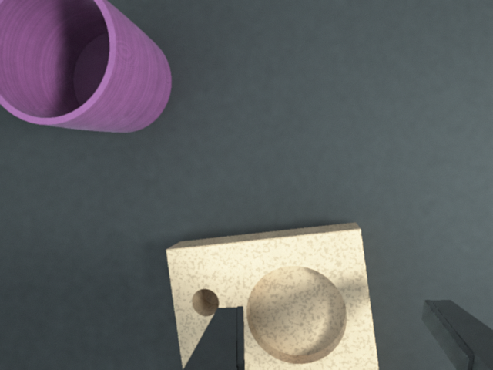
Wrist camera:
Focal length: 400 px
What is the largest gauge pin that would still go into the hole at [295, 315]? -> Approximately 4.2cm
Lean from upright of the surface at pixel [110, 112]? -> Approximately 1°
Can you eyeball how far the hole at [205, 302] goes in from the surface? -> Approximately 1.6cm
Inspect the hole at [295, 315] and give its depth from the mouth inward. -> Approximately 0.8cm
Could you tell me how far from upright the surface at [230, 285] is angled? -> Approximately 90°
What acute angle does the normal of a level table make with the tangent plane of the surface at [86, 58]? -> Approximately 90°
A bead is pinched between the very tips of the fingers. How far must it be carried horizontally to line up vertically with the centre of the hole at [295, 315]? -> Approximately 1.9cm
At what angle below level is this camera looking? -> Approximately 80°
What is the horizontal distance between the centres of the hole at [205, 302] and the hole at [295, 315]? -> Approximately 3.9cm
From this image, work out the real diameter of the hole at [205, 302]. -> Approximately 1.2cm
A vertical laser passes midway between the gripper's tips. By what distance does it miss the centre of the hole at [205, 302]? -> Approximately 5.4cm
